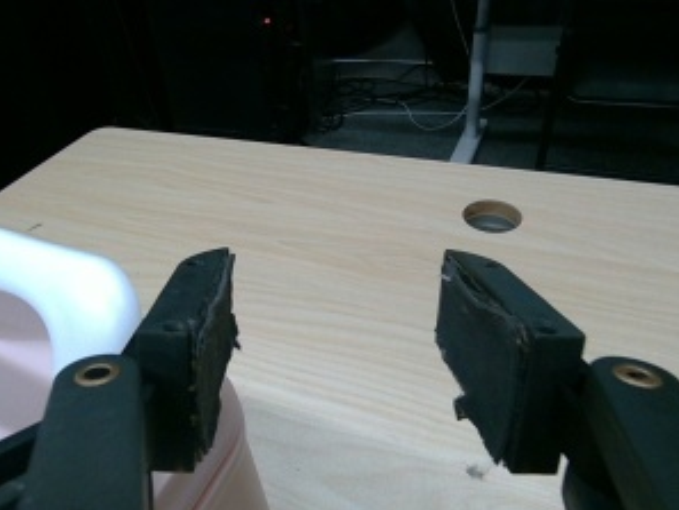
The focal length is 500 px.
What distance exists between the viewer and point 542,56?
1.48m

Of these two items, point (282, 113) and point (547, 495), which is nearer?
point (547, 495)

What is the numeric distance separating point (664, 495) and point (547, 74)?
5.474ft

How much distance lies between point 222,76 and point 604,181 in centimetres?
144.9

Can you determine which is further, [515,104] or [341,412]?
[515,104]

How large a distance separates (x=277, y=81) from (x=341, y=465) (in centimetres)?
160.1

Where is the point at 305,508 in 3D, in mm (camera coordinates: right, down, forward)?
(-19, 139, 270)

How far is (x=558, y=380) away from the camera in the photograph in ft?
0.24

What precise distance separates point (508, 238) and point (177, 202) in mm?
325

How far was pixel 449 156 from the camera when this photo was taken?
67.32 inches

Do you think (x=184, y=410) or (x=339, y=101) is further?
(x=339, y=101)

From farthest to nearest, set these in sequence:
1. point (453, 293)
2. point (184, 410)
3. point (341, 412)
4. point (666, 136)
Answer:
1. point (666, 136)
2. point (341, 412)
3. point (453, 293)
4. point (184, 410)

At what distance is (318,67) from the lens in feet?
6.08

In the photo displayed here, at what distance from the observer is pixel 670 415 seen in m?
0.06

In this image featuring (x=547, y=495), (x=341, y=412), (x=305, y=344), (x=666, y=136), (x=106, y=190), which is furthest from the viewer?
(x=666, y=136)

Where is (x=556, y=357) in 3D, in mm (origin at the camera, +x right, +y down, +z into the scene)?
(30, 14, 72)

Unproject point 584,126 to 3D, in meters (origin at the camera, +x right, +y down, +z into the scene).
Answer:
(0.828, -0.437, 1.771)

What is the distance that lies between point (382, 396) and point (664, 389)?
26.5 centimetres

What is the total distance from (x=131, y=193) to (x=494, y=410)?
1.726ft

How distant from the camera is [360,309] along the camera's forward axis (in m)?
0.38

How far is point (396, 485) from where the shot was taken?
27.8cm

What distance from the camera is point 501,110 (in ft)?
6.29

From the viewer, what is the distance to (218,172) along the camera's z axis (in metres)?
0.55
